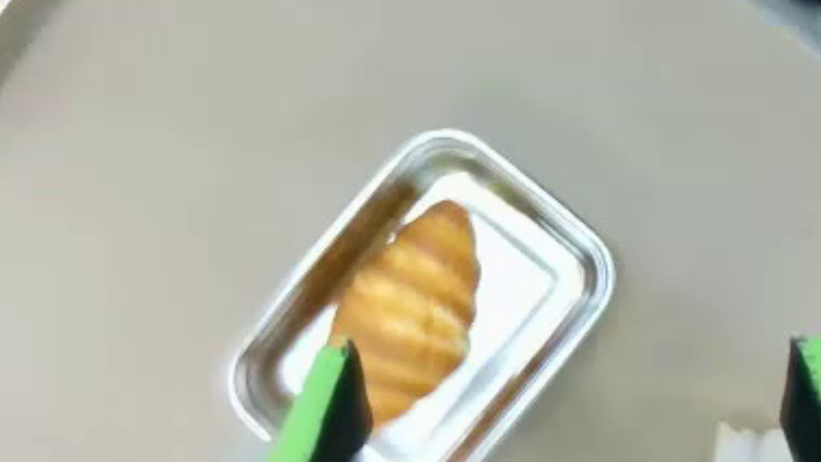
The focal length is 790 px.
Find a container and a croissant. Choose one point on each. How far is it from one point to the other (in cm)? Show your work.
Container: pixel (547, 269), depth ≈ 42.3 cm
Croissant: pixel (406, 308), depth ≈ 37.6 cm
Offset across the image ≈ 7.2 cm
Depth offset = 42.3 − 37.6 = 4.7 cm
Straight-line distance = √(offset across the image² + depth offset²) = √(7.2² + 4.7²) = 8.6 cm
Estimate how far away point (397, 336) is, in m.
0.372
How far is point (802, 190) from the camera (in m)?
0.430
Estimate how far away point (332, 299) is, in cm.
40.7
